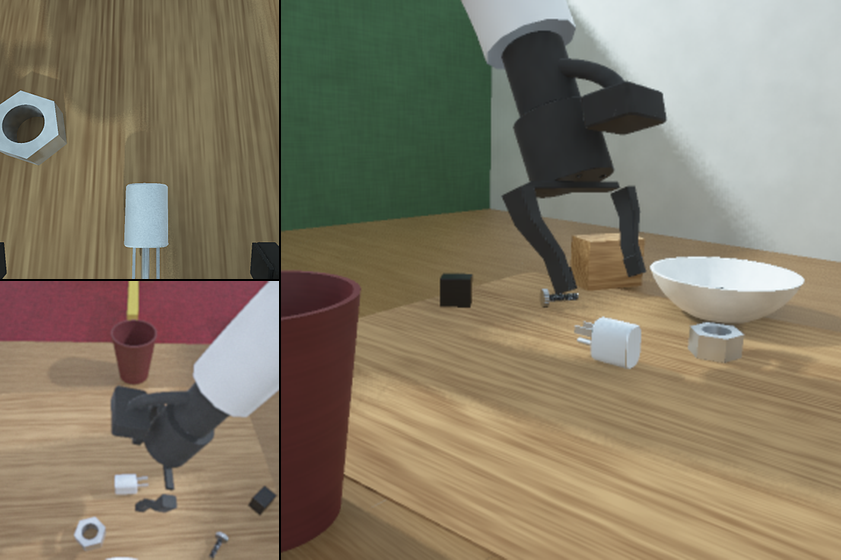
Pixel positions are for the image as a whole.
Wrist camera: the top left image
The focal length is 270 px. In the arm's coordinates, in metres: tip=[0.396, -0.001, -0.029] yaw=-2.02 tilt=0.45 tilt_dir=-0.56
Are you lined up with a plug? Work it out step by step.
Plug: at (146, 223)
Spot straight below the gripper: (132, 244)
Gap right in the picture ≈ 0.007 m
Gap up in the picture ≈ 0.013 m
Picture right, in the arm's axes = (cos(yaw), sin(yaw)) = (cos(-2.02), sin(-2.02)) = (-0.434, -0.901)
Picture up, in the arm's axes = (-sin(yaw), cos(yaw)) = (0.901, -0.434)
Move = gap right * picture right + gap up * picture up = 0.007 * (-0.434, -0.901) + 0.013 * (0.901, -0.434) = (0.009, -0.012) m
Target = tip + move = (0.396, -0.001) + (0.009, -0.012) = (0.405, -0.013) m
Length of the move = sqrt(0.009^2 + (-0.012)^2) = 0.015 m
Lined up (within 0.02 m)? 0.015 < 0.02, so yes
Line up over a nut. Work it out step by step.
Nut: at (15, 116)
Spot straight below the gripper: (132, 244)
Gap right in the picture ≈ -0.077 m
Gap up in the picture ≈ 0.078 m
Picture right, in the arm's axes = (cos(yaw), sin(yaw)) = (cos(-2.02), sin(-2.02)) = (-0.434, -0.901)
Picture up, in the arm's axes = (-sin(yaw), cos(yaw)) = (0.901, -0.434)
Move = gap right * picture right + gap up * picture up = -0.077 * (-0.434, -0.901) + 0.078 * (0.901, -0.434) = (0.104, 0.036) m
Target = tip + move = (0.396, -0.001) + (0.104, 0.036) = (0.500, 0.035) m
Length of the move = sqrt(0.104^2 + 0.036^2) = 0.110 m
Already lined up (within 0.02 m)? 0.110 >= 0.02, so no
